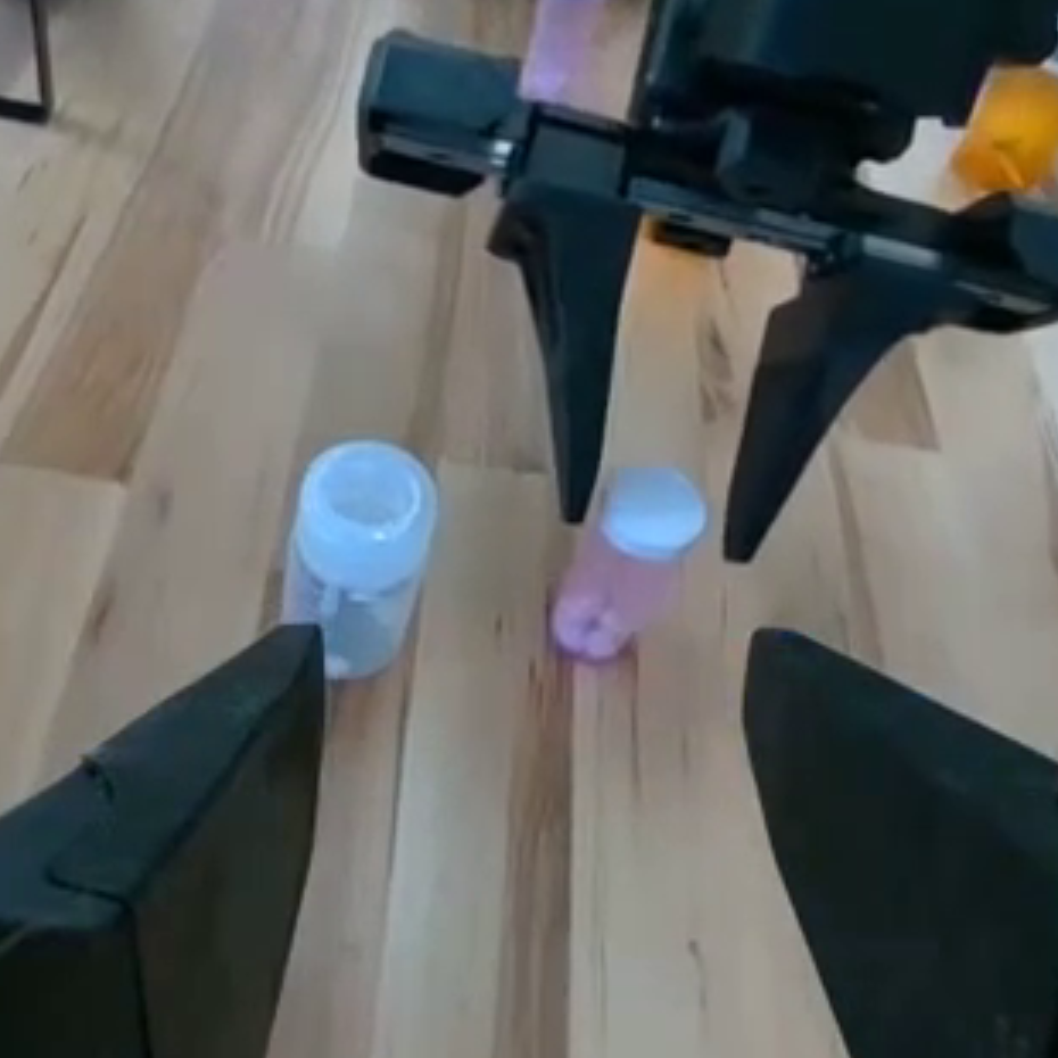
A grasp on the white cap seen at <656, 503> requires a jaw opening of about 2.5 cm.
